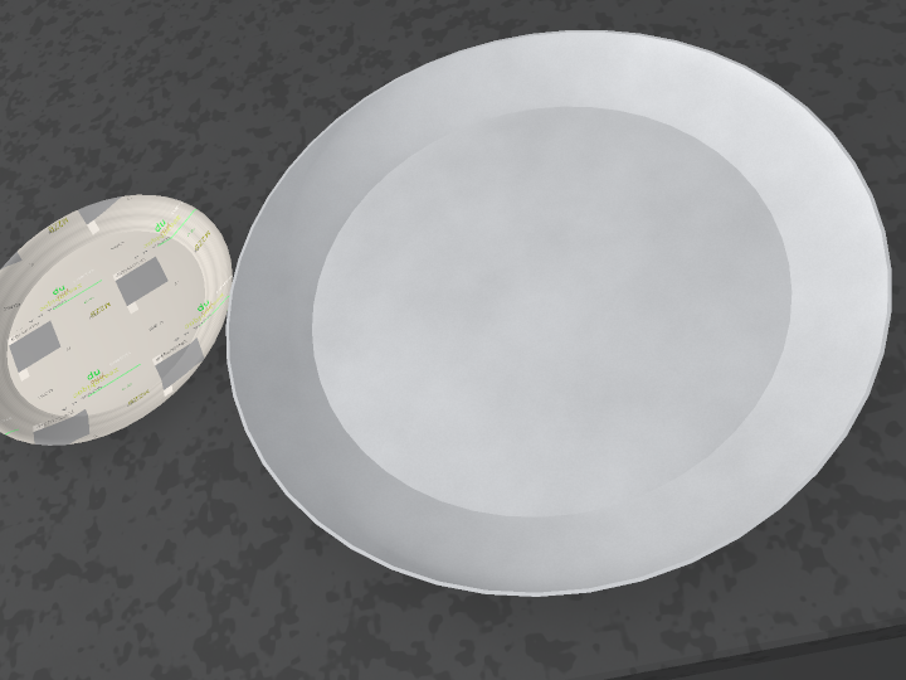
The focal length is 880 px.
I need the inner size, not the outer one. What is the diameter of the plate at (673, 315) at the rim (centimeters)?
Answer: Roughly 27 centimeters.
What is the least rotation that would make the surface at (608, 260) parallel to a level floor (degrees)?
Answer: Roughly 0 degrees.
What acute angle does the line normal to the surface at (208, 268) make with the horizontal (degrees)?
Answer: Roughly 66 degrees.
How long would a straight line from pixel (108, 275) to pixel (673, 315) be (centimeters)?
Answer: Roughly 27 centimeters.
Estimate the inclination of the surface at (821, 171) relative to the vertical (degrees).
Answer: Roughly 61 degrees.
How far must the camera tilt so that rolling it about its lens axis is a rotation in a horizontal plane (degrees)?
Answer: Roughly 32 degrees.
